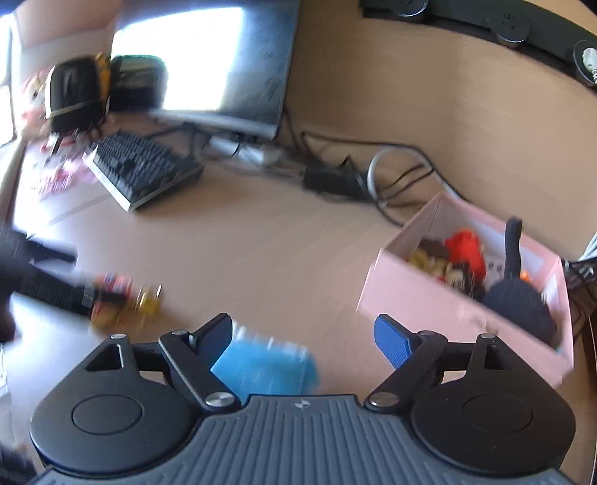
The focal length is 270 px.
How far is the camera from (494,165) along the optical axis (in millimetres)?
319

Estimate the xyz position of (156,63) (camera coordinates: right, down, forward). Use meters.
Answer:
(-0.339, -0.441, 0.471)

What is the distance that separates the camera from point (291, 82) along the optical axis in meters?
0.464

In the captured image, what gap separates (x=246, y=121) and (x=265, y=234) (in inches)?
7.60

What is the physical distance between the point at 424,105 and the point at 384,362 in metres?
0.361

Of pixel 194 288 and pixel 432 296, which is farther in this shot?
pixel 194 288

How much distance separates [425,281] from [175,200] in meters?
0.356

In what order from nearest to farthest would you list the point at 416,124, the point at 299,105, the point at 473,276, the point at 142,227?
the point at 473,276
the point at 142,227
the point at 416,124
the point at 299,105

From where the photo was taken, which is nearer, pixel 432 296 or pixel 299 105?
pixel 432 296

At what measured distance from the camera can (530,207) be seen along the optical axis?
30.4 centimetres

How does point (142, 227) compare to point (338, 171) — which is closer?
point (142, 227)

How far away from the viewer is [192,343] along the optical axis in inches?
3.62

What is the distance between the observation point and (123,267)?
0.870ft

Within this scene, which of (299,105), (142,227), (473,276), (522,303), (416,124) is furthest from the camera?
(299,105)

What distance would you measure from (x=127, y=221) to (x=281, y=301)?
25.9 centimetres

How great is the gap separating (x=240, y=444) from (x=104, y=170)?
1.801ft

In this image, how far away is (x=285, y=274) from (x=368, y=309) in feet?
0.297

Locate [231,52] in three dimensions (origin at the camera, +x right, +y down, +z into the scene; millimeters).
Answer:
(-116, -327, 358)

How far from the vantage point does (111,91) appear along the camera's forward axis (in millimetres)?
601

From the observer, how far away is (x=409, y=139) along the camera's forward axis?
0.387 meters

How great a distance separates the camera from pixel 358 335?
22.7 cm

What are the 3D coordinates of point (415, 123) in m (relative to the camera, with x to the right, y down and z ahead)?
(0.174, -0.199, 0.370)

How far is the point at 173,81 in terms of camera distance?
45.9 cm
